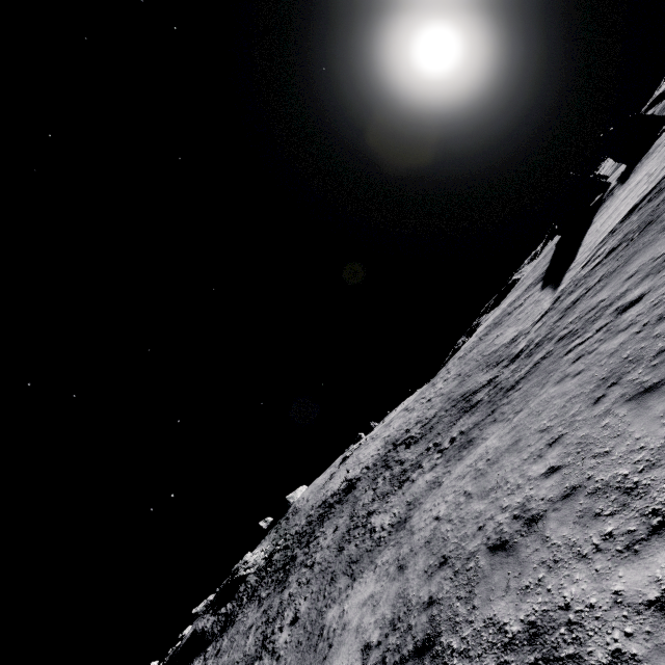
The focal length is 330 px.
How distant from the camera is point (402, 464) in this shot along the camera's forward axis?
24281mm

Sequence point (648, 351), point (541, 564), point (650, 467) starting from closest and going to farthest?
point (650, 467)
point (541, 564)
point (648, 351)

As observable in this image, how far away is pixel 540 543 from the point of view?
5734 millimetres

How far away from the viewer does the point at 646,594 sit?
3.56 meters

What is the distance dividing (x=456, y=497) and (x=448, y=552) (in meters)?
2.66

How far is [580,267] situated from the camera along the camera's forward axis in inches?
816

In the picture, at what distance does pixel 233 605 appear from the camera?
129 feet

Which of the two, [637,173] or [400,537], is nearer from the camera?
[400,537]

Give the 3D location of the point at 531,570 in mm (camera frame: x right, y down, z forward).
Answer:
(3266, 3914, 5457)

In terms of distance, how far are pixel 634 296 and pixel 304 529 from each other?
131 ft

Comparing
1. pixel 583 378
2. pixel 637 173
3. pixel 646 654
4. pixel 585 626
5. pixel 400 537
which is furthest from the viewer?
pixel 637 173

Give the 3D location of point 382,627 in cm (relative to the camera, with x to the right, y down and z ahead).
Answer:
(138, 808, 912)

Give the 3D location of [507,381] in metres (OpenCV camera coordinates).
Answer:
(8.63, 2.43, 16.39)

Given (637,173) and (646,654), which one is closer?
(646,654)

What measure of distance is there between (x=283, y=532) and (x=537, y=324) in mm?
44660

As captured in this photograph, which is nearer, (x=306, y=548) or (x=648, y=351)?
(x=648, y=351)

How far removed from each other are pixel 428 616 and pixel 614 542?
4.75m

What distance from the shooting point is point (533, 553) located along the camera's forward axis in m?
5.73

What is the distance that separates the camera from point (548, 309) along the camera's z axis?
20828mm

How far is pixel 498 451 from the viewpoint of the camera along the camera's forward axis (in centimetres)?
1068

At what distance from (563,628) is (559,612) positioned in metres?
0.25

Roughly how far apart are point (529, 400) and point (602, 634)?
8.95m

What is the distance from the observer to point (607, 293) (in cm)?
1217
